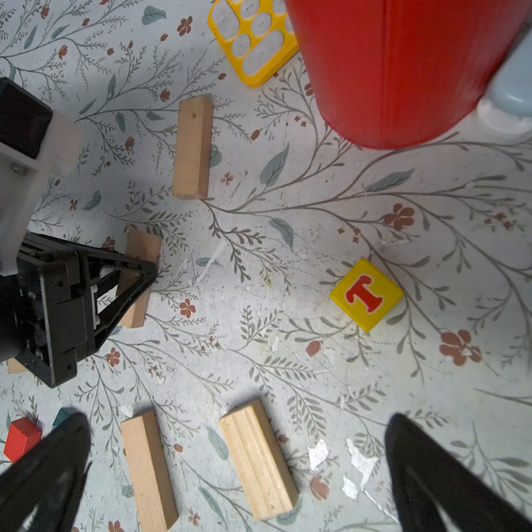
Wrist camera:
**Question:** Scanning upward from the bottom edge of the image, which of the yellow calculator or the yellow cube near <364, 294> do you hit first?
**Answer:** the yellow cube

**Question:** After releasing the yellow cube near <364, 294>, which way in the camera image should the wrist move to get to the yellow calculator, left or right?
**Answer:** left

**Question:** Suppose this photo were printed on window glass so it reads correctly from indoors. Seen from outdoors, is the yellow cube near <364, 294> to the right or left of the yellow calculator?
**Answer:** left

